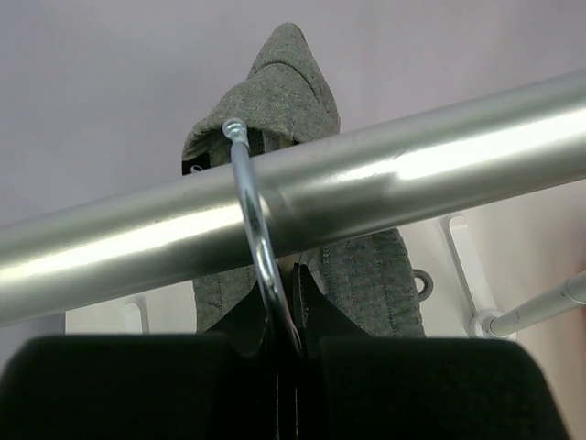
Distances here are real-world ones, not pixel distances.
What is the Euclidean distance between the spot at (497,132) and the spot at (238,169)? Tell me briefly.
Straight line: 7.3 cm.
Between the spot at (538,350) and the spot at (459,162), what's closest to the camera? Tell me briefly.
The spot at (459,162), by the look of it.
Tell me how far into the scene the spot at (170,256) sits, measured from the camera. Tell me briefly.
Roughly 10.4 cm.
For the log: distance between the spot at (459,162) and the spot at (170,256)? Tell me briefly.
They're about 8.6 cm apart.
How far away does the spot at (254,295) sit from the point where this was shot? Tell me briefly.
That's 10.3 cm.
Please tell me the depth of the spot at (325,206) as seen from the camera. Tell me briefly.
10.2 cm, roughly.
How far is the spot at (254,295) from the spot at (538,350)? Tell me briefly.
Best guess: 55.0 cm.
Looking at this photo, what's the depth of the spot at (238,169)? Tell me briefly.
It's about 10.1 cm away.
